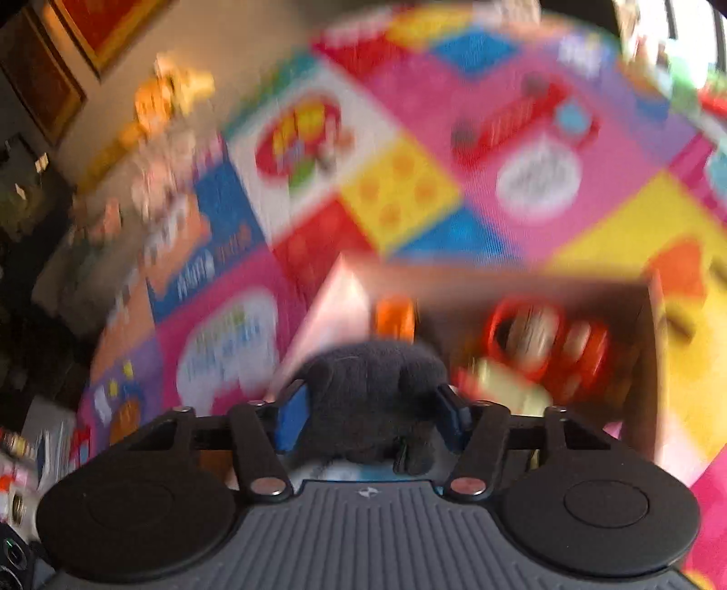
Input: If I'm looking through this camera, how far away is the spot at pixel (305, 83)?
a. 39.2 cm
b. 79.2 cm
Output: a
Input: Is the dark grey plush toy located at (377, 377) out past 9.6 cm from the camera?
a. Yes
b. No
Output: a
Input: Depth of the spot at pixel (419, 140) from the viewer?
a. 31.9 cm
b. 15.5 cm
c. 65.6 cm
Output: a
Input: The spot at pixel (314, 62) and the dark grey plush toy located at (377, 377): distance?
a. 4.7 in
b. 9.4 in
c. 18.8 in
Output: c
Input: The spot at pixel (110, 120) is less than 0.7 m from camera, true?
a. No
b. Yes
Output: a
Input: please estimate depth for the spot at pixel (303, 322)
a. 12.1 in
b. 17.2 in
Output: a
